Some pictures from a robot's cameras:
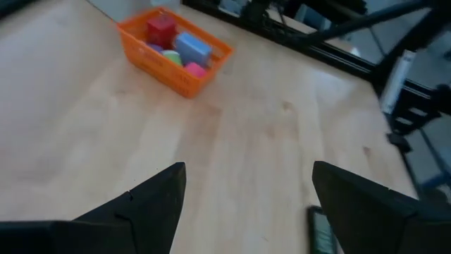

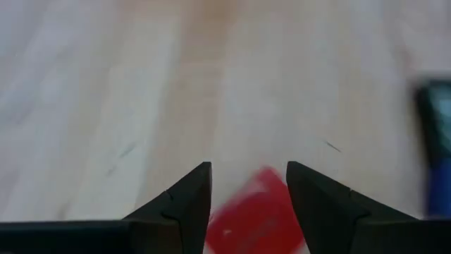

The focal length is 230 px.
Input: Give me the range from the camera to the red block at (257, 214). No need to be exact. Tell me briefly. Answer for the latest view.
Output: Roughly 142 millimeters.
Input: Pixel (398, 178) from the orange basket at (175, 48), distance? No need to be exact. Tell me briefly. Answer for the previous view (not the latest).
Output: About 465 millimeters, straight-line.
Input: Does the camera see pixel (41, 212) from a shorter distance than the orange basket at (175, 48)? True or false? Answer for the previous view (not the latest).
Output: true
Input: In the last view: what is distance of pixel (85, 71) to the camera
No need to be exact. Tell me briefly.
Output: Around 200 millimeters.
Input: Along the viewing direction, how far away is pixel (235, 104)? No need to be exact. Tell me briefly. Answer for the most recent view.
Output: That's 178 millimeters.
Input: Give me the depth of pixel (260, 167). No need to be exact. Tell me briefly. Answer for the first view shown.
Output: 327 millimeters from the camera.
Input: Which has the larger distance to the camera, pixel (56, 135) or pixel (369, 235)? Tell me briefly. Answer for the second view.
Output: I think pixel (56, 135).
